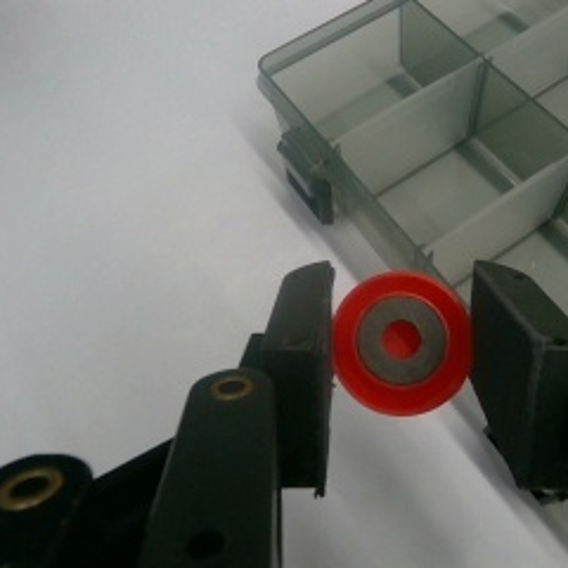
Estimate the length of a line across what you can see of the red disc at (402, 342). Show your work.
Real span ≈ 2.4 cm
Edges: (402, 273), (402, 415)
Span in pixels = 415 - 273 = 142 px
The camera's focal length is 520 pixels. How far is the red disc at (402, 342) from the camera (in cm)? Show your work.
Distance from the camera = focal length * real span / span in pixels = 520 * 2.4 / 142 = 8.8 cm
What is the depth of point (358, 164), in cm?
17.9
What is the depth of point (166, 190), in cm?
21.3
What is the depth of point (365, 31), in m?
0.198
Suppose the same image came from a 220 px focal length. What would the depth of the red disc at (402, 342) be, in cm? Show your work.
Distance from the camera = focal length * real span / span in pixels = 220 * 2.4 / 142 = 3.7 cm
